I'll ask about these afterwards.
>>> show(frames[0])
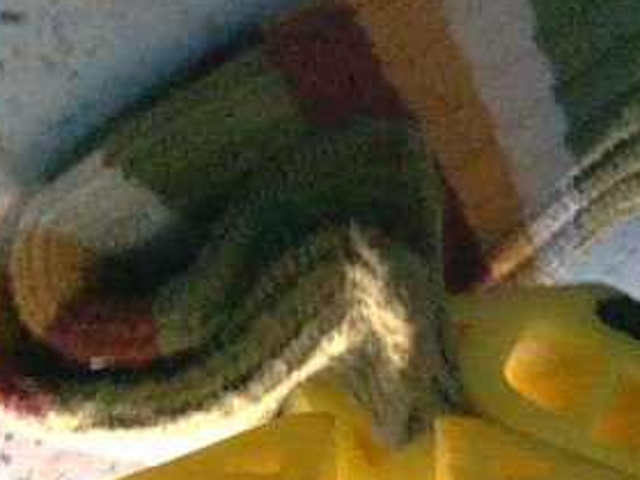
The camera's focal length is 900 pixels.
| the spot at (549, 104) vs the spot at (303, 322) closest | the spot at (303, 322) |
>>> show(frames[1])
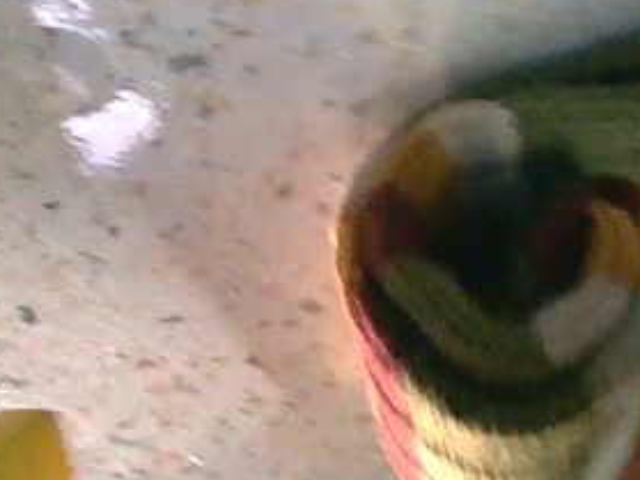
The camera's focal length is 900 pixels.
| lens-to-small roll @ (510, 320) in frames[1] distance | 0.088 m |
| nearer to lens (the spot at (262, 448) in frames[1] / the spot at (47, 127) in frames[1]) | the spot at (47, 127) in frames[1] |
